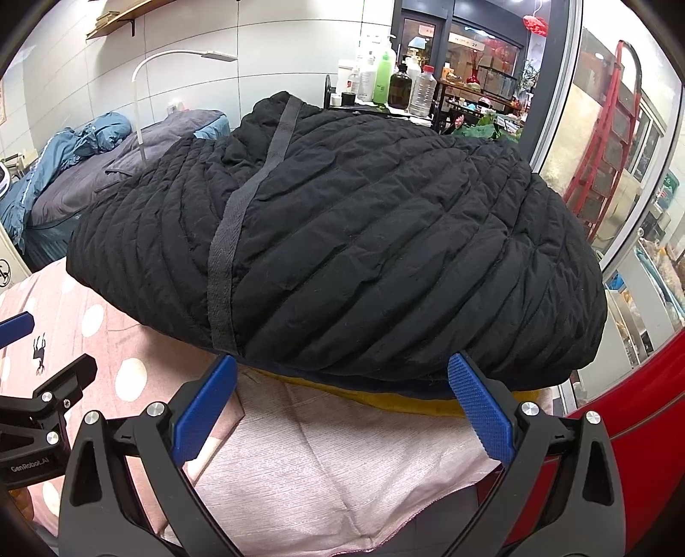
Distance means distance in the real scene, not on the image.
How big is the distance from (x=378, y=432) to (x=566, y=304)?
227mm

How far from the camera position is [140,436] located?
0.159 ft

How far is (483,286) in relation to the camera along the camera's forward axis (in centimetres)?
13.6

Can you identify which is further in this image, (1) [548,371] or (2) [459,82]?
(2) [459,82]

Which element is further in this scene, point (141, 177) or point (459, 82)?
point (459, 82)

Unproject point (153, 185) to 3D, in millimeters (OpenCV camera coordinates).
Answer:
(-197, -100, 214)

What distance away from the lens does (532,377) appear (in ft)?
0.459

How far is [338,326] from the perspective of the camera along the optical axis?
5.26 inches

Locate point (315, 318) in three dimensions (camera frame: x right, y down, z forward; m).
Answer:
(-0.013, 0.020, 0.133)

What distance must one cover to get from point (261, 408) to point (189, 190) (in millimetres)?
244

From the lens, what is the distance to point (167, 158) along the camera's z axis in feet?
0.885

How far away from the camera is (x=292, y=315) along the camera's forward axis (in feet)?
0.439

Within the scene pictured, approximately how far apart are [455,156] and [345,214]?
0.469 ft

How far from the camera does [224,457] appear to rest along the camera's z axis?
23.1cm

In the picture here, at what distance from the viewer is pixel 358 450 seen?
24.1 centimetres

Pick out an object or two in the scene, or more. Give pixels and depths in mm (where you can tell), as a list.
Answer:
- red ladder (608, 142)
- plain pink cloth (334, 467): 228 mm

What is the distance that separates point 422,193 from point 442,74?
14.642ft
